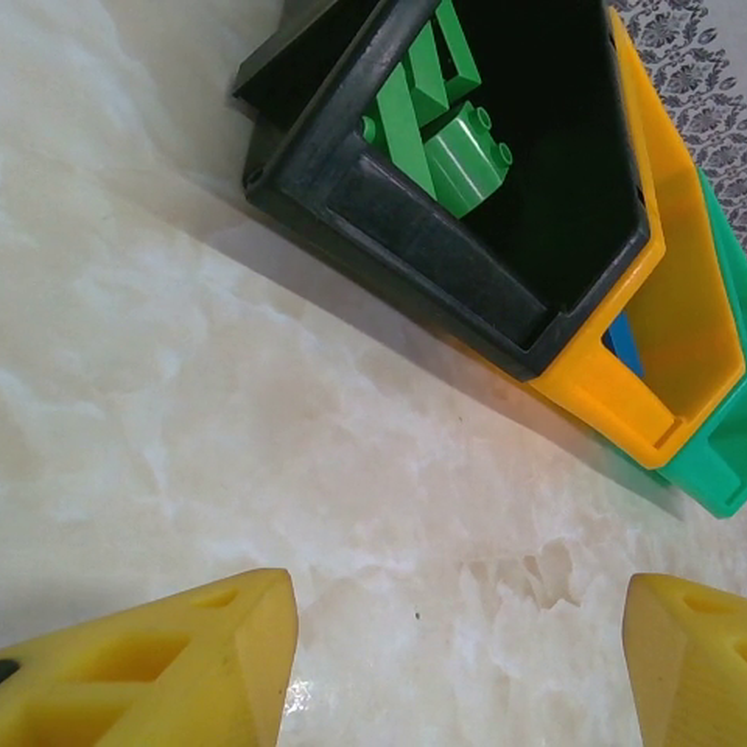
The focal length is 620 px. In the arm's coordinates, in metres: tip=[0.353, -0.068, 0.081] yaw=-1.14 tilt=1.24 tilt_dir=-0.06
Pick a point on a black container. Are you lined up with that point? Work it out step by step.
Black container: pixel (512, 276)
Going straight down, the gripper lands at: (199, 636)
Offset right in the image ≈ 0.053 m
Offset up in the image ≈ 0.110 m
Image right, in the arm's axes = (cos(yaw), sin(yaw)) = (cos(-1.14), sin(-1.14)) = (0.418, -0.909)
Image up, in the arm's axes = (-sin(yaw), cos(yaw)) = (0.909, 0.418)
Move = offset right × image right + offset up × image up = 0.053 × (0.418, -0.909) + 0.110 × (0.909, 0.418) = (0.122, -0.002) m
Goal = tip + move = (0.353, -0.068) + (0.122, -0.002) = (0.475, -0.070) m
Distance to move = √(0.122² + (-0.002)²) = 0.122 m
Lined up (within 0.02 m)? 0.122 ≥ 0.02, so no
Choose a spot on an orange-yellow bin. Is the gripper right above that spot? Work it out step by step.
Orange-yellow bin: pixel (671, 291)
Going straight down, the gripper lands at: (199, 636)
Offset right in the image ≈ 0.198 m
Offset up in the image ≈ 0.191 m
Image right, in the arm's axes = (cos(yaw), sin(yaw)) = (cos(-1.14), sin(-1.14)) = (0.418, -0.909)
Image up, in the arm's axes = (-sin(yaw), cos(yaw)) = (0.909, 0.418)
Move = offset right × image right + offset up × image up = 0.198 × (0.418, -0.909) + 0.191 × (0.909, 0.418) = (0.256, -0.100) m
Goal = tip + move = (0.353, -0.068) + (0.256, -0.100) = (0.609, -0.168) m
Distance to move = √(0.256² + (-0.100)²) = 0.275 m
Lined up (within 0.02 m)? 0.275 ≥ 0.02, so no
